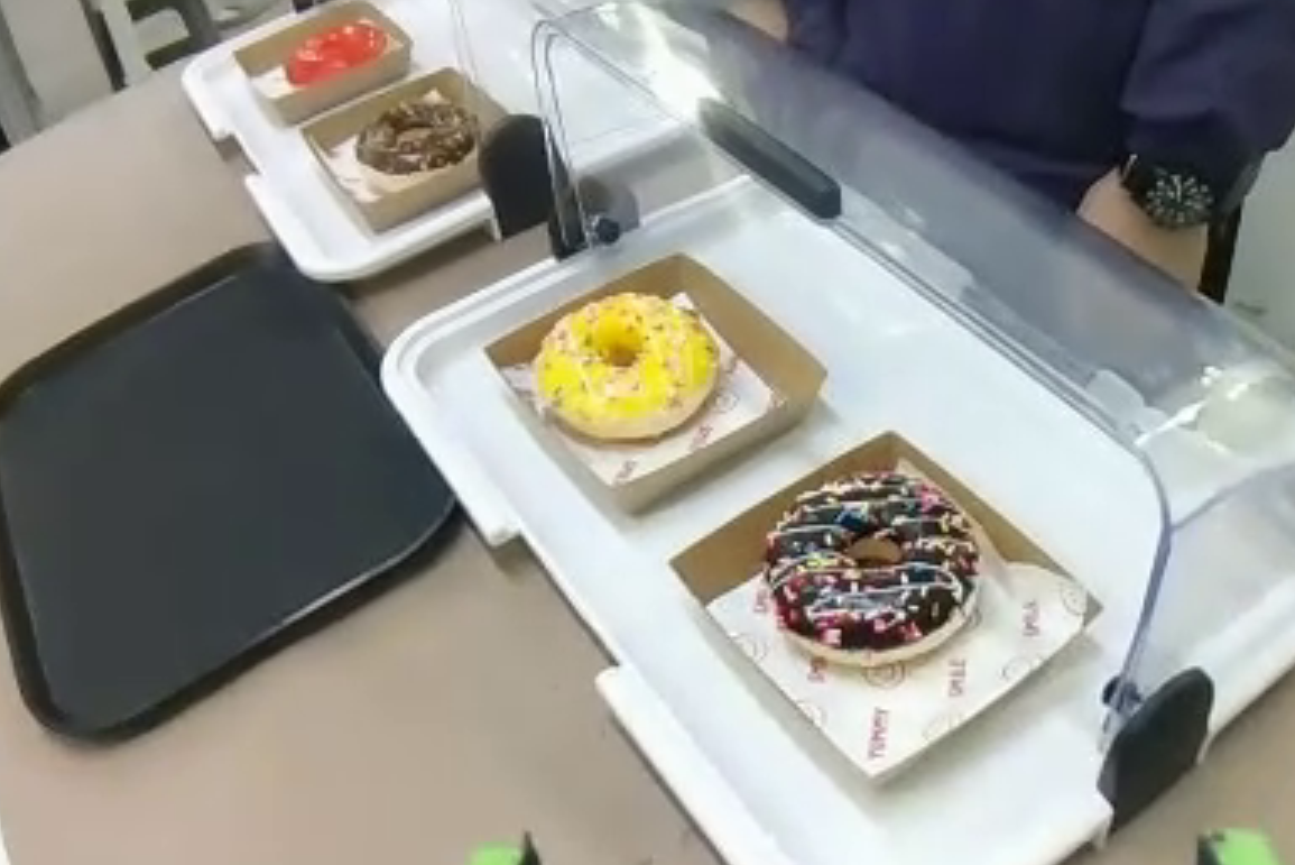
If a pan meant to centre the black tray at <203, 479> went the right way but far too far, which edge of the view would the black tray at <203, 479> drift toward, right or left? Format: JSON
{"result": "right"}
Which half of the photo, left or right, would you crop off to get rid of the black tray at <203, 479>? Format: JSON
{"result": "left"}
